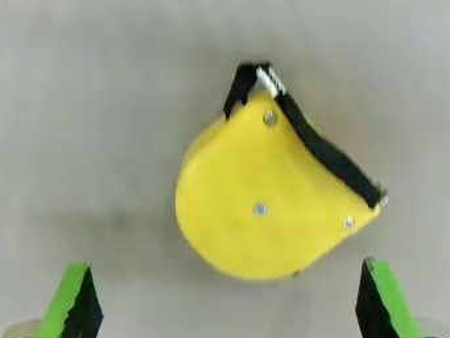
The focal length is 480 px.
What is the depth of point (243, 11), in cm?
15.4
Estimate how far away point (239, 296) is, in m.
0.190
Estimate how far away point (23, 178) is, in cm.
17.2
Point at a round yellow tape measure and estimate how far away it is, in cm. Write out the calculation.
Location: (268, 196)
Edges: (191, 246), (316, 133)
Apparent size = sqrt((316 - 191)^2 + (246 - 133)^2) = 169 px
Real size: about 5.5 cm
Depth = focal length * real size / apparent size = 480 * 5.5 / 169 = 15.6 cm
